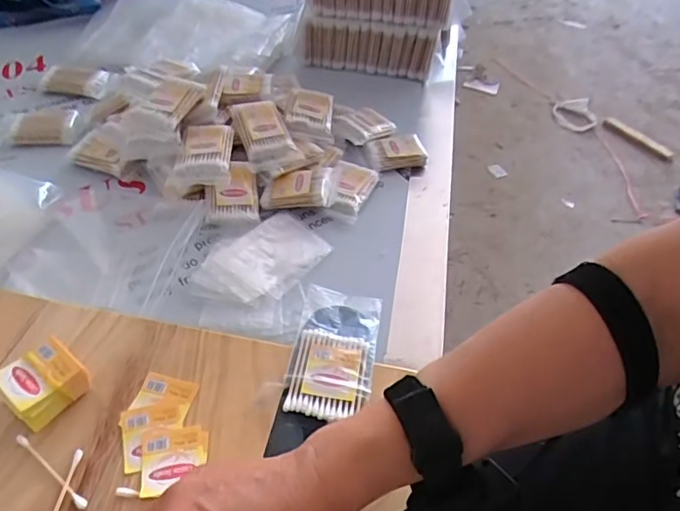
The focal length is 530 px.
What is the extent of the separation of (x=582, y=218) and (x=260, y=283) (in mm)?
1091

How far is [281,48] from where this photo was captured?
82.4 centimetres

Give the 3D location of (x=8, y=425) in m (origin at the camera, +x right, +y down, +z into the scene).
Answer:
(-0.223, 0.114, 0.360)

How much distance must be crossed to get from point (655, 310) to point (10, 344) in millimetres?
436

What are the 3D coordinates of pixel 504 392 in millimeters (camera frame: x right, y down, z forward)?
(88, 73, 285)

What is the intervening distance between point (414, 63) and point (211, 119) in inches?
13.97

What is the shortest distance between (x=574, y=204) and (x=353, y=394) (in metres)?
1.176

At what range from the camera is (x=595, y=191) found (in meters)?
1.426

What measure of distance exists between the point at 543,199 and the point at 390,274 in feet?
3.124

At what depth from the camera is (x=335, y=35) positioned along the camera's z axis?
0.822m

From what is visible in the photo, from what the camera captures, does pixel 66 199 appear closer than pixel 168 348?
No

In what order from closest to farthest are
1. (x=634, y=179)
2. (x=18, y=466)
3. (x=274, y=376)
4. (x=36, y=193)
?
(x=18, y=466) → (x=274, y=376) → (x=36, y=193) → (x=634, y=179)

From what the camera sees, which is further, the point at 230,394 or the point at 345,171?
the point at 345,171

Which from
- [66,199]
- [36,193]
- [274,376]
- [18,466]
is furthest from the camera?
[66,199]

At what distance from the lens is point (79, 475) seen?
343mm

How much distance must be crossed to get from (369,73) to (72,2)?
1.594 ft

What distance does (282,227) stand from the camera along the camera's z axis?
22.46 inches

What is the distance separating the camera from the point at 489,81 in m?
1.745

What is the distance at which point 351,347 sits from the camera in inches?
16.58

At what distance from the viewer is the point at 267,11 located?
3.021 ft

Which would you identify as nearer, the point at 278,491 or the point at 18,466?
the point at 278,491

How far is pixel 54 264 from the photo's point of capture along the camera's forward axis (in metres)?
0.512

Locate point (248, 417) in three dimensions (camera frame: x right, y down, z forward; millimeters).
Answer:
(-65, 116, 382)
